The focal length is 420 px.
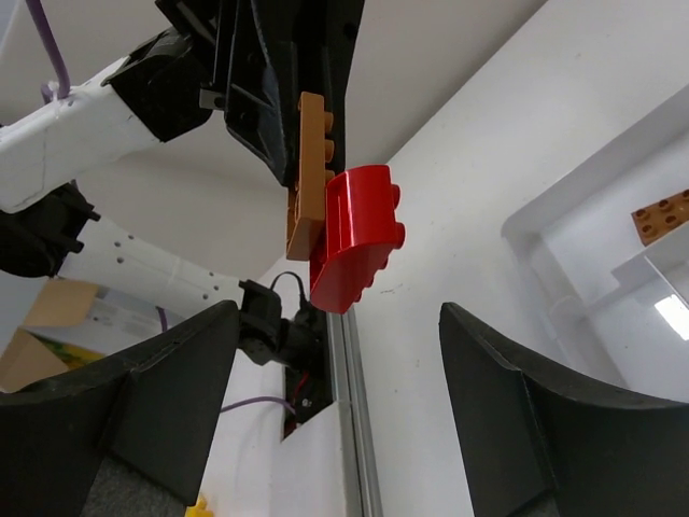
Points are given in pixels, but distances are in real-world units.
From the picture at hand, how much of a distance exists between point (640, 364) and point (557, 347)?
0.064 metres

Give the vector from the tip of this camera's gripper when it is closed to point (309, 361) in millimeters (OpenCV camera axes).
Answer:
(-57, 131, 449)

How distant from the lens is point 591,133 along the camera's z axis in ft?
1.390

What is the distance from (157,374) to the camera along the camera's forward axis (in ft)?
0.292

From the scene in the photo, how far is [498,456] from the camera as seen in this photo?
0.087 meters

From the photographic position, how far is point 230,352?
0.462 ft

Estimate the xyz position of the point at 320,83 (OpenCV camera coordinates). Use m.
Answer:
(-0.016, -0.079, 0.195)

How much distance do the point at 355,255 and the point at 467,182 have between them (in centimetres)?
43.8

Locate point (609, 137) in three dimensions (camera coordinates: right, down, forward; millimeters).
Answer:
(247, -114, 404)

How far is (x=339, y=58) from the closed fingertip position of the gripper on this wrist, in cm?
12.4

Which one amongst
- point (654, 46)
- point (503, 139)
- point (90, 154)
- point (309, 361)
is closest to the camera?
point (90, 154)

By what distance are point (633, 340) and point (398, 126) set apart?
0.518 meters

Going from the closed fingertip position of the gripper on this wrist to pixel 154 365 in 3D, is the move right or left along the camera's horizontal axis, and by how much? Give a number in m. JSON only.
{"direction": "left", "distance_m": 0.036}

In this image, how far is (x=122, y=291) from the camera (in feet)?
1.569

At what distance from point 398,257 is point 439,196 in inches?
3.95

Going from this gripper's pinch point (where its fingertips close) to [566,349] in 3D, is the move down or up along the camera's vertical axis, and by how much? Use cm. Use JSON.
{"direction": "down", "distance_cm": 5.7}

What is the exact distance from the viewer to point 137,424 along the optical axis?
0.265 ft

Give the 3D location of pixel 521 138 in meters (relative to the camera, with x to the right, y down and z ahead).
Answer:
(0.200, -0.140, 0.502)

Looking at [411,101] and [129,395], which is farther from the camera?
[411,101]

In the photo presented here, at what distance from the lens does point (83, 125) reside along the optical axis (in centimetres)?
32.4

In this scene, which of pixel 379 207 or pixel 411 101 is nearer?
pixel 379 207

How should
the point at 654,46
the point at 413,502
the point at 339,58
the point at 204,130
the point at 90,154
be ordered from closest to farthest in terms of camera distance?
the point at 339,58
the point at 90,154
the point at 413,502
the point at 654,46
the point at 204,130

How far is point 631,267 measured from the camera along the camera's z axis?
0.303m

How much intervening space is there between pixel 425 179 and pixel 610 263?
32.1 centimetres

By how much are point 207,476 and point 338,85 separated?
72.6cm

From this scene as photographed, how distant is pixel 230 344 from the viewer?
0.140 m

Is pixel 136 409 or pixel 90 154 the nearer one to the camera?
pixel 136 409
